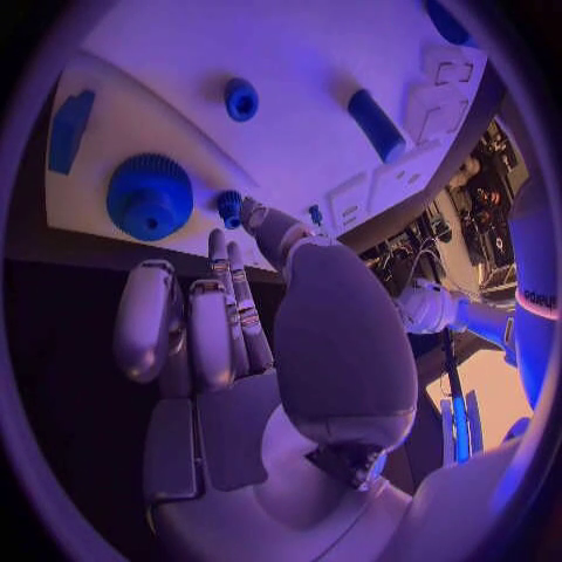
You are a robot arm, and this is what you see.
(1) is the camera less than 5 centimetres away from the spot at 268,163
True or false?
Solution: False
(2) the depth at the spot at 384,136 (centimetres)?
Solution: Approx. 6.3 centimetres
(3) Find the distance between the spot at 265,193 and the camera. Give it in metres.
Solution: Approx. 0.138 metres
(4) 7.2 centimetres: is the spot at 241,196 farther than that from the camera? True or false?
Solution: True
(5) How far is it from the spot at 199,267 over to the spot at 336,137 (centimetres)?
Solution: Approx. 21.1 centimetres
